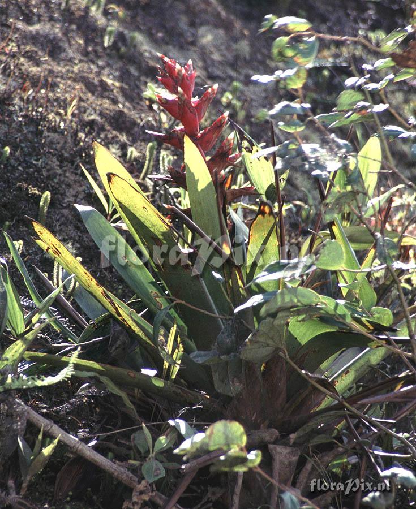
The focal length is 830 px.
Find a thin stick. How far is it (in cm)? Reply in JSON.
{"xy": [279, 201], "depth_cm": 127.6}
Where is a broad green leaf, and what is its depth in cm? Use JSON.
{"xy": [125, 378], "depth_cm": 125.0}
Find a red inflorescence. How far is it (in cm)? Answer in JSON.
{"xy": [191, 117], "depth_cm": 136.9}
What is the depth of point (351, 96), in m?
1.191
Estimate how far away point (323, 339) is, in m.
1.254
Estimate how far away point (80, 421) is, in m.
1.340
